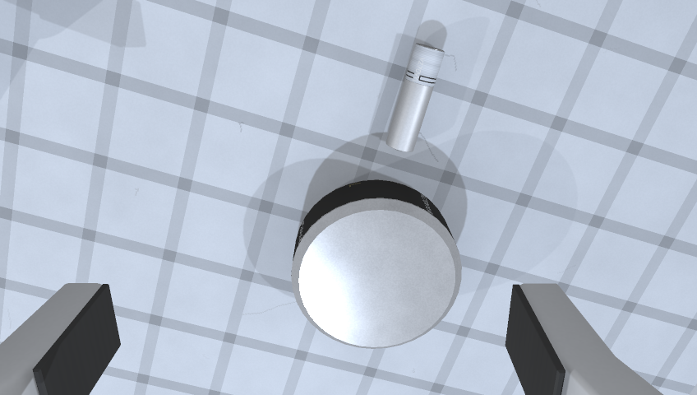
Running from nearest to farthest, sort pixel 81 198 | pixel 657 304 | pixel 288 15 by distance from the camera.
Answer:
pixel 288 15 → pixel 81 198 → pixel 657 304

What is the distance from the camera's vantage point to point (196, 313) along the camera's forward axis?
31.0 centimetres

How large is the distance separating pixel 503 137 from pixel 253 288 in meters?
0.159

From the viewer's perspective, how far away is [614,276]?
1.007ft

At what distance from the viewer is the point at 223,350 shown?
320mm

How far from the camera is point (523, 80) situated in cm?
26.5

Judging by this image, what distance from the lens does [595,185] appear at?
28.6 centimetres

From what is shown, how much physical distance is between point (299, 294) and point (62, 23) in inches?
6.67

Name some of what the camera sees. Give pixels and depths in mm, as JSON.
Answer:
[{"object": "battery", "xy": [414, 97], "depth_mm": 253}, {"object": "can", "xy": [375, 265], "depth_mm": 262}]

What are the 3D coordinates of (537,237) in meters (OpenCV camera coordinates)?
(0.104, 0.022, 0.297)

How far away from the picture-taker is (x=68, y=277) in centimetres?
30.0

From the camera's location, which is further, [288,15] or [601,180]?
[601,180]

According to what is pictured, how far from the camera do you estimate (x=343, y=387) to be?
0.332 meters

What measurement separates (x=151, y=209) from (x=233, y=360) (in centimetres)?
10.4

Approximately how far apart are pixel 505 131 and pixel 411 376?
0.520ft

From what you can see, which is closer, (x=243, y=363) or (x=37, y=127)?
(x=37, y=127)

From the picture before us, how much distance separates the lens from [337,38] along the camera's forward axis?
0.256 metres

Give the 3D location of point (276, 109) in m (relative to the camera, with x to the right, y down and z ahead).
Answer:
(-0.036, -0.044, 0.268)
